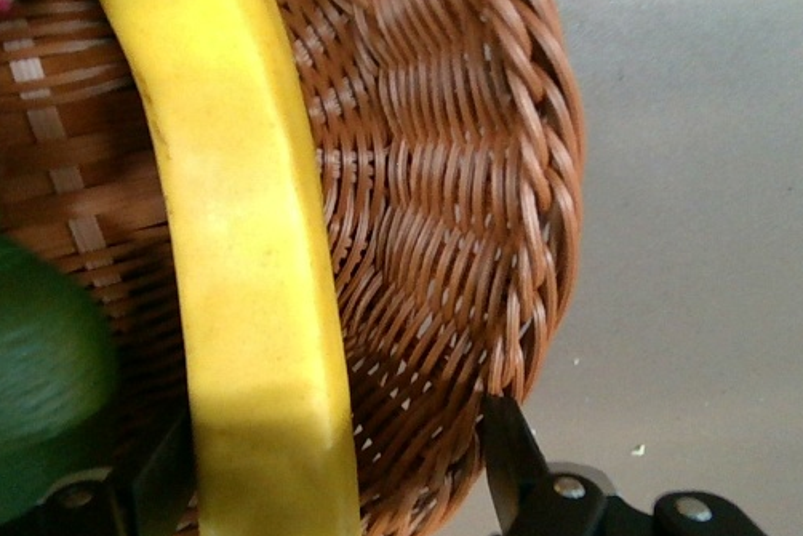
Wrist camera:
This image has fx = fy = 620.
what correction lines the end effector up with the banana @ (235, 223)? horizontal and vertical
I need it in inches. Positive means right and down.
[-0.8, -2.2]
